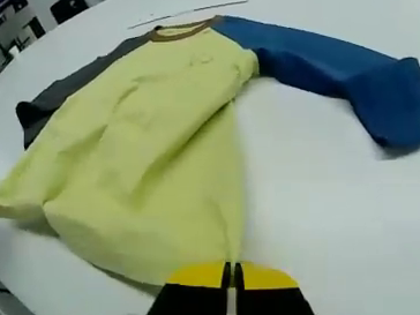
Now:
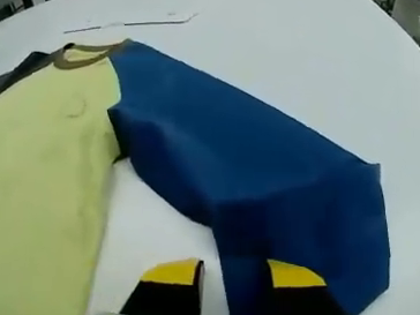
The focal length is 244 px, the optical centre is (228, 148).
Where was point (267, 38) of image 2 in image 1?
[315, 3]
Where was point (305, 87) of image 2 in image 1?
[356, 28]
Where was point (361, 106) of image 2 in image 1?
[394, 35]
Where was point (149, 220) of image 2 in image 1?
[306, 102]
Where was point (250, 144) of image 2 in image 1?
[344, 57]
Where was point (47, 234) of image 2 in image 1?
[235, 128]
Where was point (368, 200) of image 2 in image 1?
[416, 72]
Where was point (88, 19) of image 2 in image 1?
[146, 14]
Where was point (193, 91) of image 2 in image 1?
[291, 38]
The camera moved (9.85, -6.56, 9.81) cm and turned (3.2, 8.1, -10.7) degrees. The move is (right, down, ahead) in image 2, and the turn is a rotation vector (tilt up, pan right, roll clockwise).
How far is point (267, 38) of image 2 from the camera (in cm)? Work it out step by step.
Same point in image 1: (315, 3)
Lens distortion: too large to triangulate
Estimated depth ≈ 30.8 cm
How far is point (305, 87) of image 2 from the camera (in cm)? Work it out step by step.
Same point in image 1: (356, 28)
Lens distortion: too large to triangulate
Estimated depth ≈ 23.3 cm
